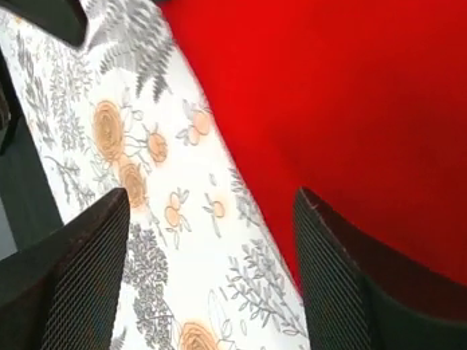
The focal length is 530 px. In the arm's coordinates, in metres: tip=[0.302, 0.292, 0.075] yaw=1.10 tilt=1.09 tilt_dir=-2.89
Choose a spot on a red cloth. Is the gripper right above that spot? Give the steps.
Red cloth: pixel (404, 14)
Where the gripper would land: (319, 175)
Offset right in the picture ≈ 0.030 m
Offset up in the picture ≈ 0.052 m
Picture right, in the arm's axes = (cos(yaw), sin(yaw)) = (cos(1.10), sin(1.10)) = (0.454, 0.891)
Picture up, in the arm's axes = (-sin(yaw), cos(yaw)) = (-0.891, 0.454)
Move = offset right * picture right + offset up * picture up = 0.030 * (0.454, 0.891) + 0.052 * (-0.891, 0.454) = (-0.033, 0.050) m
New position = tip + move = (0.302, 0.292) + (-0.033, 0.050) = (0.269, 0.342) m
Distance to move = sqrt((-0.033)^2 + 0.050^2) = 0.060 m
Lined up (within 0.02 m)? 0.060 >= 0.02, so no
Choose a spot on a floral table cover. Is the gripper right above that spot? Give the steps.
Floral table cover: pixel (210, 349)
Where the gripper would land: (319, 175)
Offset right in the picture ≈ -0.088 m
Offset up in the picture ≈ -0.113 m
Picture right, in the arm's axes = (cos(yaw), sin(yaw)) = (cos(1.10), sin(1.10)) = (0.454, 0.891)
Picture up, in the arm's axes = (-sin(yaw), cos(yaw)) = (-0.891, 0.454)
Move = offset right * picture right + offset up * picture up = -0.088 * (0.454, 0.891) + (-0.113) * (-0.891, 0.454) = (0.061, -0.130) m
New position = tip + move = (0.302, 0.292) + (0.061, -0.130) = (0.363, 0.162) m
Distance to move = sqrt(0.061^2 + (-0.130)^2) = 0.144 m
Lined up (within 0.02 m)? 0.144 >= 0.02, so no
